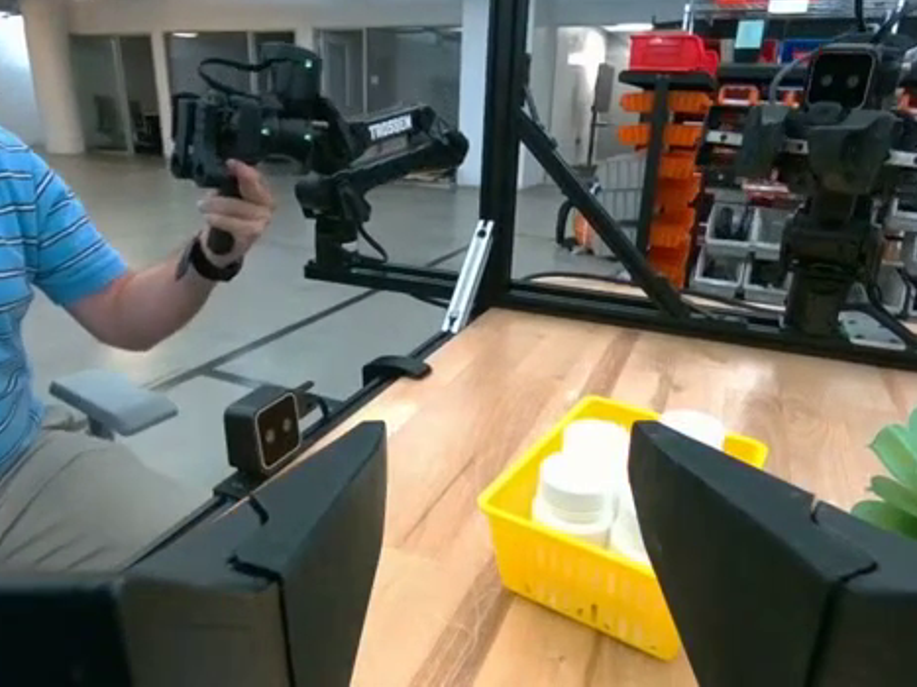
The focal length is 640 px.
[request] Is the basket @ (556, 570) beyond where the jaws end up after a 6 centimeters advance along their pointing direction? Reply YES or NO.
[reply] YES
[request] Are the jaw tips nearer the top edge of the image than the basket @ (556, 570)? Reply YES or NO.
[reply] YES.
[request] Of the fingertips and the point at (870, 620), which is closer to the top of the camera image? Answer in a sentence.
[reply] The fingertips are closer to the top edge than the point at (870, 620).
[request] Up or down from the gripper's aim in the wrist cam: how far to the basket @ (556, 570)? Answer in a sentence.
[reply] You need 15.5 centimeters down.
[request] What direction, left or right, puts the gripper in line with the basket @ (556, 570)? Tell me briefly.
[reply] Right!
